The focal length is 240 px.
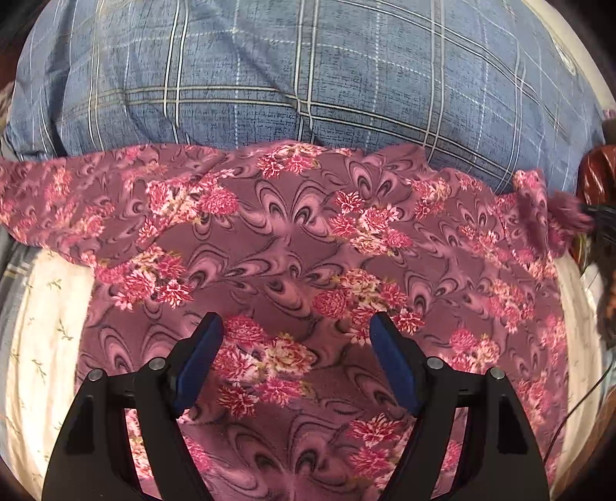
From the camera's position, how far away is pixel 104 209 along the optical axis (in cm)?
18.3

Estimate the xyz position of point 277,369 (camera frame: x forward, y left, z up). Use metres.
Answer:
(0.128, 0.014, -0.067)

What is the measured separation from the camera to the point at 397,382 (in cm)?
7.8

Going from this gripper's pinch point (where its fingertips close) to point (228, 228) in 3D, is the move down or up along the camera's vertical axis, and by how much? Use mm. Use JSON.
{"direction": "up", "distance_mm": 55}

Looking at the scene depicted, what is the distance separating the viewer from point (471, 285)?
17.6 cm

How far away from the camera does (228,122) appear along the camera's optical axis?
209 millimetres

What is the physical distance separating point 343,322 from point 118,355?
0.510 ft

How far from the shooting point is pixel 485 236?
0.690 ft

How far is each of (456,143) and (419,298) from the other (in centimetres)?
20.3

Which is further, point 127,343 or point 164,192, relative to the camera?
point 164,192

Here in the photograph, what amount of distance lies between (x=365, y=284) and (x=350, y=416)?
9.3 cm

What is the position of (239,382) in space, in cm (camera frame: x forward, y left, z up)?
(12.0, 3.6, -7.4)

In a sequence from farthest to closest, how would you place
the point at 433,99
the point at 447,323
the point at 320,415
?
the point at 433,99 → the point at 447,323 → the point at 320,415

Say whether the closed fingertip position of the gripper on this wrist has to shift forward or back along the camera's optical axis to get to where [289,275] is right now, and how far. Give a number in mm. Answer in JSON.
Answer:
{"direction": "forward", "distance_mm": 36}

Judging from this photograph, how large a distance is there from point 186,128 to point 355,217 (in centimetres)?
19.9

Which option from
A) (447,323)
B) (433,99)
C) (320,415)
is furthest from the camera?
(433,99)

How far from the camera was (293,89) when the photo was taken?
7.64 inches

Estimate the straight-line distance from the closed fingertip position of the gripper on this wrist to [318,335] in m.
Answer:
0.023

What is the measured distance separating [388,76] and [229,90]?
0.542ft

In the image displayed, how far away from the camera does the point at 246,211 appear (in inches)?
7.42

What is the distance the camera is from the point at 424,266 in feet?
0.603

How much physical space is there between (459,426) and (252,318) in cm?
16.3

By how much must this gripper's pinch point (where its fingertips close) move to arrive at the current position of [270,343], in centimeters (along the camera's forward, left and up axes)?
(0.6, 1.8, -1.9)

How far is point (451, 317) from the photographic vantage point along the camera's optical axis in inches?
6.18

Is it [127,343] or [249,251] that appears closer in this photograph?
[127,343]

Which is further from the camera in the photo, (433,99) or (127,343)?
(433,99)

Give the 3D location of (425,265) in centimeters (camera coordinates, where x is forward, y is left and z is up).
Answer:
(18.5, -10.8, -0.9)
